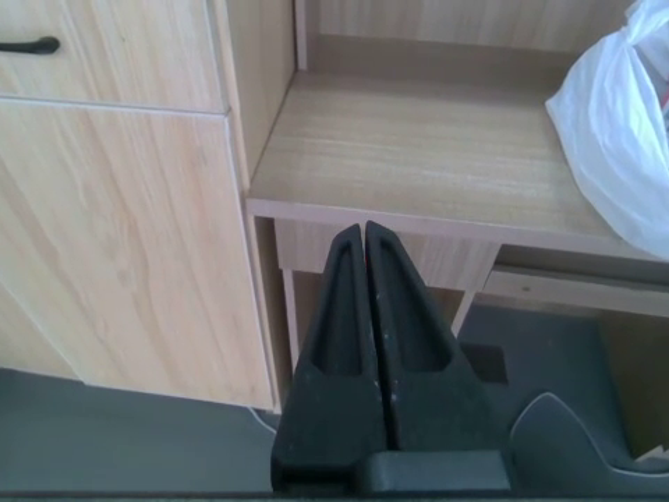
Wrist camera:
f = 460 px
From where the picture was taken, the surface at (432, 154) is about 62 centimetres away.
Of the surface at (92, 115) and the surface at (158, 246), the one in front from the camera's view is the surface at (92, 115).
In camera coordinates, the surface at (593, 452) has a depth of 101 centimetres.
